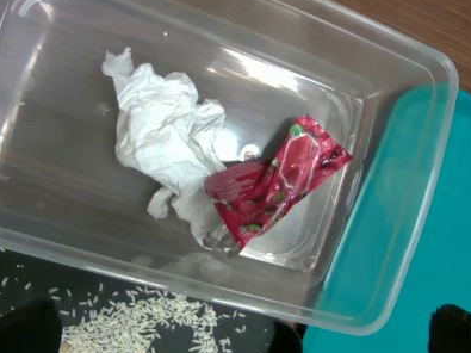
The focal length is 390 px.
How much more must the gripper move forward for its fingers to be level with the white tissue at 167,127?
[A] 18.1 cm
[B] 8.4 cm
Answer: [A]
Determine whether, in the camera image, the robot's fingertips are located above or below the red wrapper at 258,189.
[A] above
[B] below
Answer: [B]
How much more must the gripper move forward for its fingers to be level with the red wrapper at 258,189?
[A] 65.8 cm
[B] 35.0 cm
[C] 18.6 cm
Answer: [C]
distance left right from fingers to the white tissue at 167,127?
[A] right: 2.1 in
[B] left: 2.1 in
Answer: [B]
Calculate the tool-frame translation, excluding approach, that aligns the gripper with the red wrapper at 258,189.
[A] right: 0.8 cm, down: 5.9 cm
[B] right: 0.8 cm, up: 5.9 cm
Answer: [A]
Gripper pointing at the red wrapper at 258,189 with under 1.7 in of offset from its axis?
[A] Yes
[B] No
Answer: [B]
